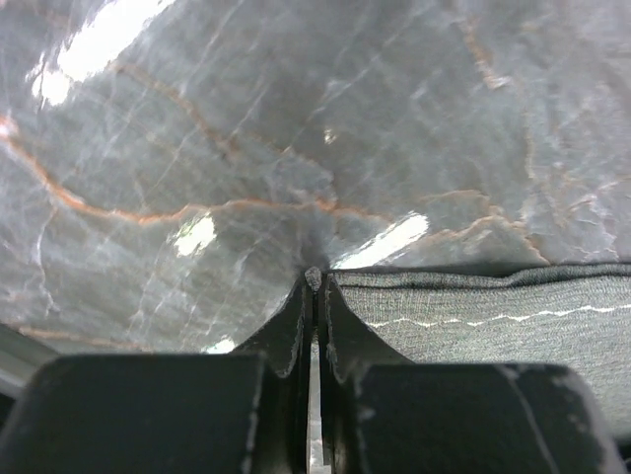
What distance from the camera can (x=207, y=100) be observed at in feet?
0.360

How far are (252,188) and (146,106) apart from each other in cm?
3.9

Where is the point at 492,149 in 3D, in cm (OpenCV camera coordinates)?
(5.9, -3.1, 13.3)

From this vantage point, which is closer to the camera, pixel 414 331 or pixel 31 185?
pixel 31 185

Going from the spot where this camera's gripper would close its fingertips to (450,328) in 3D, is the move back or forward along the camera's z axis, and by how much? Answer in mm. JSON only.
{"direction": "forward", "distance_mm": 27}

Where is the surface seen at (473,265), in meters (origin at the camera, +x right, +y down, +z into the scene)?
(0.064, 0.011, 0.161)

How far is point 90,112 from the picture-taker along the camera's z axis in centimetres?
10.6

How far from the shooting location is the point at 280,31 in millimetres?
103

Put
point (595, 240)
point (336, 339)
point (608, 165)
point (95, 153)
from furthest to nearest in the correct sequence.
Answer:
point (595, 240) > point (608, 165) > point (95, 153) > point (336, 339)

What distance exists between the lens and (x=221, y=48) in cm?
10.3

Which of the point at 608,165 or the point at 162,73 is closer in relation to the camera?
the point at 162,73

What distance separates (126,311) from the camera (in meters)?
0.146

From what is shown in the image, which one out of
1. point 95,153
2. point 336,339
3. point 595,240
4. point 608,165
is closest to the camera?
point 336,339

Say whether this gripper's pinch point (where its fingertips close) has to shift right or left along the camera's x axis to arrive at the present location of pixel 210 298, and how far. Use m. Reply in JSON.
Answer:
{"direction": "left", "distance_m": 0.041}

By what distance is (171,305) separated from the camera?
148 millimetres

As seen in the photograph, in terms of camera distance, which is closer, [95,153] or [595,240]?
[95,153]

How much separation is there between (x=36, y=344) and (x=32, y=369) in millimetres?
16

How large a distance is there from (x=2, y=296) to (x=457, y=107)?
0.551ft

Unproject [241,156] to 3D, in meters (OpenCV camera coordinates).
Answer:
(-0.025, -0.026, 0.120)

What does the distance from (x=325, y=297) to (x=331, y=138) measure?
50 mm

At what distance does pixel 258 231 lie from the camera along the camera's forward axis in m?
0.136

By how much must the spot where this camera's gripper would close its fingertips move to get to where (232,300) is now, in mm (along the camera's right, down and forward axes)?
(-33, 6, 2)

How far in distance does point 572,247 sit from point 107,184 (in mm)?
182

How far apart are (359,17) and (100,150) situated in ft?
0.273

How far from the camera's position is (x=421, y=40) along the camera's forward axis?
0.110 meters

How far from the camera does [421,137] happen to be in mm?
126

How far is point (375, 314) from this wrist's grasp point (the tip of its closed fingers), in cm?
3.1
